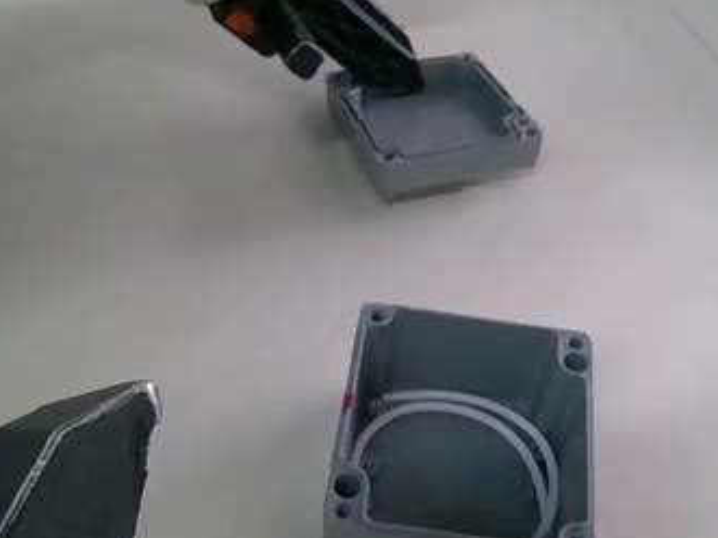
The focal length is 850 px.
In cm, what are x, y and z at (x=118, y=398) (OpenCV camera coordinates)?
(-2.6, 1.4, 9.3)

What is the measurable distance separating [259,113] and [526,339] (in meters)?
0.185

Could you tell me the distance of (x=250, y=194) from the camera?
0.348 metres

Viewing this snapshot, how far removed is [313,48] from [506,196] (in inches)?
3.93

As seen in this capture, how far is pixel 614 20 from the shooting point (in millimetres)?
444

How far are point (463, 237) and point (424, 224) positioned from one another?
0.017m

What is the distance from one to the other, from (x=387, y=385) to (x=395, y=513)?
4.2 cm

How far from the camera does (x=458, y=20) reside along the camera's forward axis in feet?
1.437

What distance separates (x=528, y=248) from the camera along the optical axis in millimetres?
332

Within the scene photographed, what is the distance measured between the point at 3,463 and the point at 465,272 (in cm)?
26.0

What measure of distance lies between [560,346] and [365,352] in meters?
0.057

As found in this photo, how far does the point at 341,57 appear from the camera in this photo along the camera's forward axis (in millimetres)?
367

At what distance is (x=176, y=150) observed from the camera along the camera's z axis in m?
0.364

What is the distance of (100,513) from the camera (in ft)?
0.274

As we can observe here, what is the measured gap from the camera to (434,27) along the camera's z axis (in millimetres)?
433

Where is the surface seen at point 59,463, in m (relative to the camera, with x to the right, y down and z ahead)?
(-0.027, 0.017, 0.076)

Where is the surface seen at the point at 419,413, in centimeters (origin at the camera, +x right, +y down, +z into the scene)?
(1.8, 4.3, 24.8)

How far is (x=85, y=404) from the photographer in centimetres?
8.9
